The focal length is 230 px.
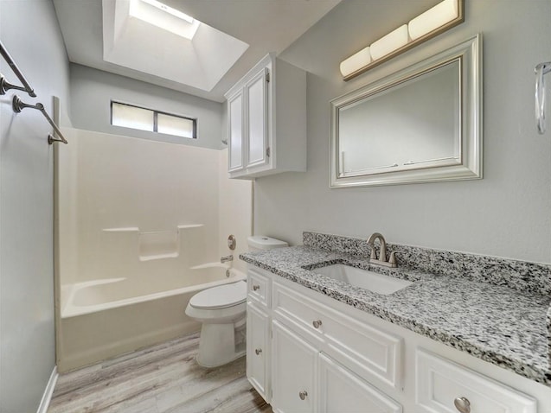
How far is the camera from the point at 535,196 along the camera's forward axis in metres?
0.84

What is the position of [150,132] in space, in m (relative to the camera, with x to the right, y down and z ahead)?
(-1.70, -1.01, 3.21)

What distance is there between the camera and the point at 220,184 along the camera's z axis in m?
3.29

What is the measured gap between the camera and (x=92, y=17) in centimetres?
199

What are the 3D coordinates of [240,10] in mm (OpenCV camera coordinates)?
(-244, -1351, 1617)

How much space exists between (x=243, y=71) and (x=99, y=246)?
246cm

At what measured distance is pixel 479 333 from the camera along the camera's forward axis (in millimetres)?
568

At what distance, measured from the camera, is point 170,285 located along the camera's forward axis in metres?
2.87

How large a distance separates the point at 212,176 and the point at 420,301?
294 centimetres

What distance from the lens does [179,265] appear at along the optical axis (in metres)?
2.94

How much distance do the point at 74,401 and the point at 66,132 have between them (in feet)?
7.17

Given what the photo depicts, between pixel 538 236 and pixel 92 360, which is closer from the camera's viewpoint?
pixel 538 236

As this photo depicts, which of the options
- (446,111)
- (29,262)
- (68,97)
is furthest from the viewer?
(68,97)

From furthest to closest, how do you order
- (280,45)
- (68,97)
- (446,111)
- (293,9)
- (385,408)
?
(68,97)
(280,45)
(293,9)
(446,111)
(385,408)

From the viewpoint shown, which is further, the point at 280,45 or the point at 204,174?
the point at 204,174

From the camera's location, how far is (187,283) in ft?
9.74

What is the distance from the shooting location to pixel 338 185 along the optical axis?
59.7 inches

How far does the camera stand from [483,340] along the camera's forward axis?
0.54 metres

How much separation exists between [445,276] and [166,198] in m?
2.89

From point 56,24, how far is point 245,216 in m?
2.32

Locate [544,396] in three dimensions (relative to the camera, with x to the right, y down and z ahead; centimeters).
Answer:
(54, 38, 47)

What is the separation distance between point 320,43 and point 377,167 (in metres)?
1.05

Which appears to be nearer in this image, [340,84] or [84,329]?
[340,84]
